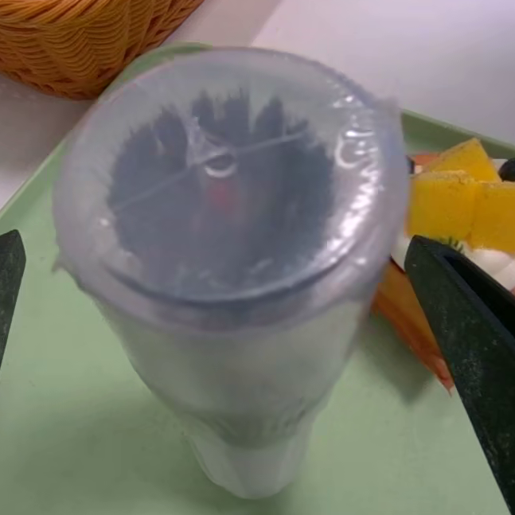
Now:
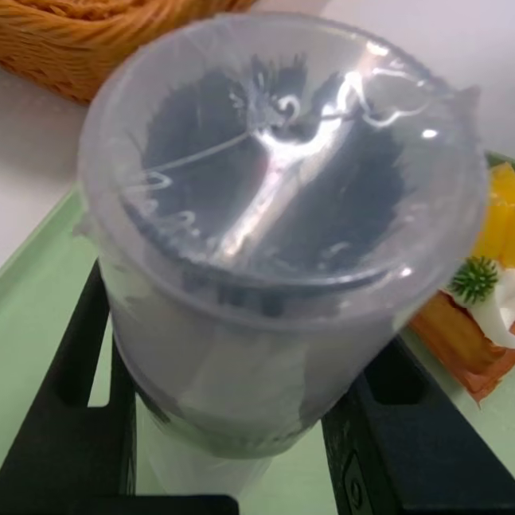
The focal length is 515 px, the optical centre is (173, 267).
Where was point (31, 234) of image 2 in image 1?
out of view
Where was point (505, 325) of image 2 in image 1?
hidden
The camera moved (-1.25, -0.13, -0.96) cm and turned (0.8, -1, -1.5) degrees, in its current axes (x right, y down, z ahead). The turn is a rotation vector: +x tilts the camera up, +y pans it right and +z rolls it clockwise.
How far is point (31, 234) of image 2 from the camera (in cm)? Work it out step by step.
Same point in image 1: out of view, so can't triangulate
Estimated depth ≈ 25.2 cm
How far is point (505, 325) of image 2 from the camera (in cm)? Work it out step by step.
Same point in image 1: hidden, so can't triangulate
Estimated depth ≈ 16.5 cm
